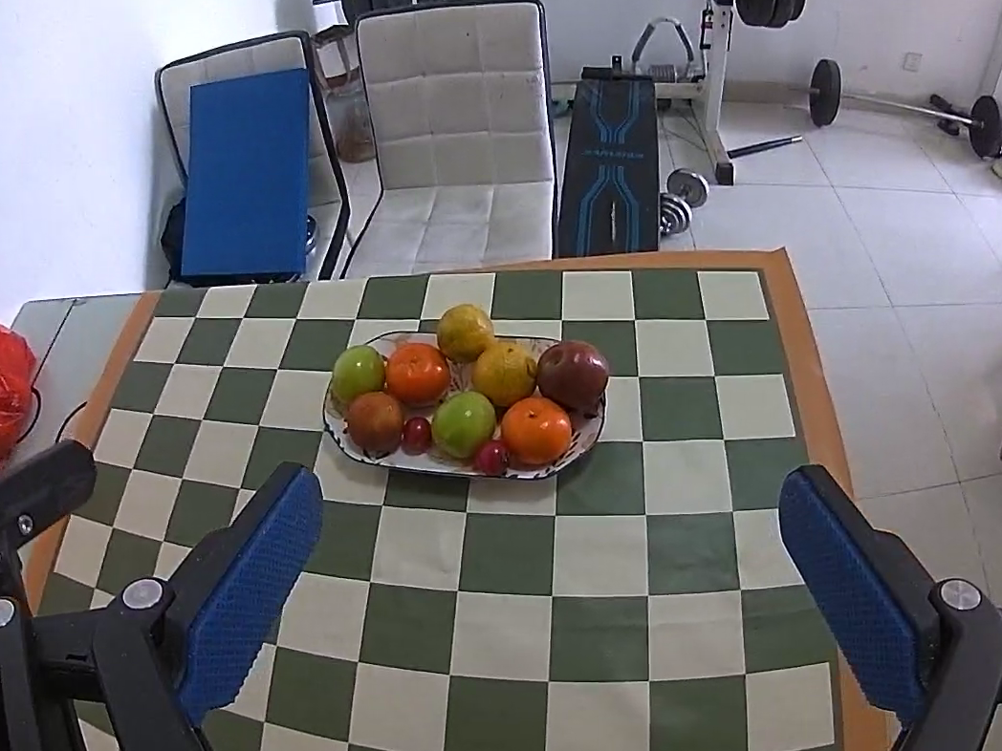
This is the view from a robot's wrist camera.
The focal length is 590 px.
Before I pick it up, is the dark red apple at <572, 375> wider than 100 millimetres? no
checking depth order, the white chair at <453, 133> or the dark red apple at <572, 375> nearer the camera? Closer: the dark red apple
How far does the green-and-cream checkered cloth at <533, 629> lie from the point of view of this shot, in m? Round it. Approximately 0.43 metres.
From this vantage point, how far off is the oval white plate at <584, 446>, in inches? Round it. Around 20 inches.
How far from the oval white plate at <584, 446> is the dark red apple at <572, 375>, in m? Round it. They're about 0.07 metres apart.
